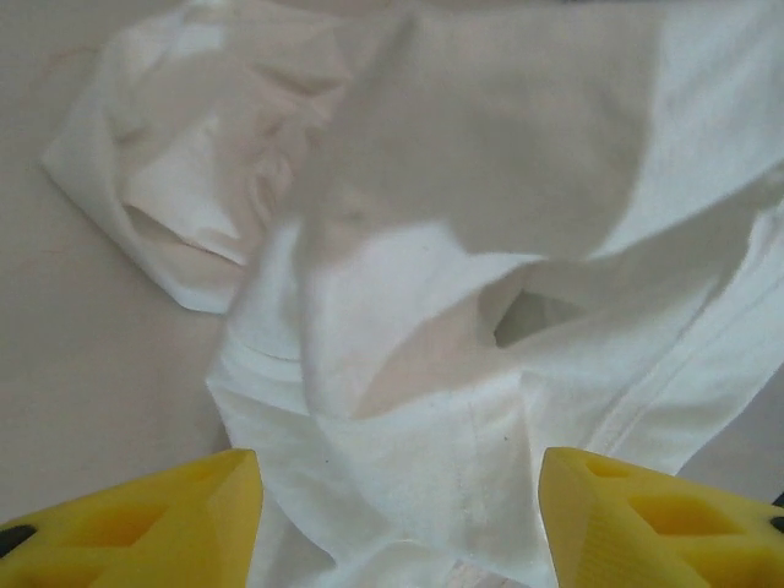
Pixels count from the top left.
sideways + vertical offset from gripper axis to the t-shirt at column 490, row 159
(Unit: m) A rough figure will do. Move the gripper 0.02 meters right and 0.05 meters up.
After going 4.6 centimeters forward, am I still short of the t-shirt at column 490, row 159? no
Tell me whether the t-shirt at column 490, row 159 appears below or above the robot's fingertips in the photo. In the photo, the t-shirt at column 490, row 159 is above the robot's fingertips.
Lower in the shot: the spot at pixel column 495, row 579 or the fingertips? In the shot, the spot at pixel column 495, row 579 appears lower than the fingertips.
